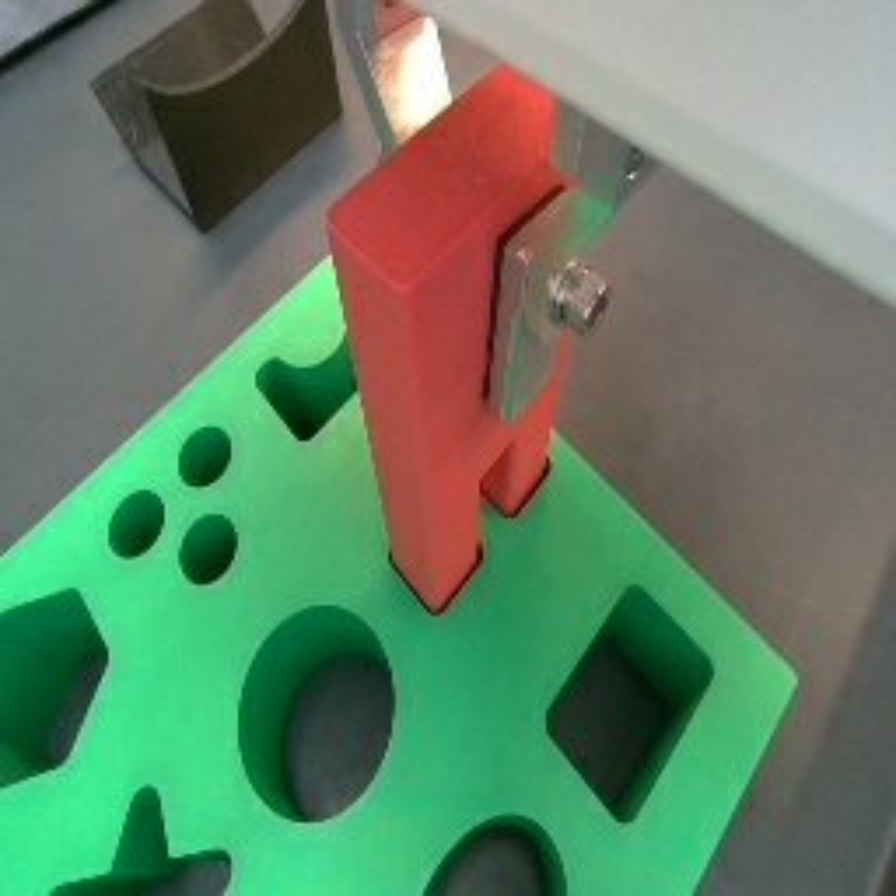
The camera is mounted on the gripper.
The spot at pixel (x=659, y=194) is 0 mm above the table.
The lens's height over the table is 237 mm.
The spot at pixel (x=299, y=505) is 49 mm above the table.
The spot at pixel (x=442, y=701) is 48 mm above the table.
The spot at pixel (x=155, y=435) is 50 mm above the table.
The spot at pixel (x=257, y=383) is 47 mm above the table.
